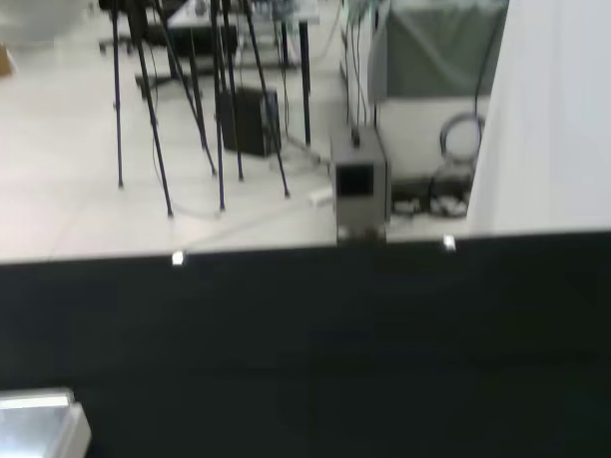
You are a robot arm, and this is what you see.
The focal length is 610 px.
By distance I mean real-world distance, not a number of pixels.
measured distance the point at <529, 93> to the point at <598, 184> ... 0.38 metres.
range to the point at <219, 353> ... 0.87 metres.
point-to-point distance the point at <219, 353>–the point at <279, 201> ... 1.92 metres.
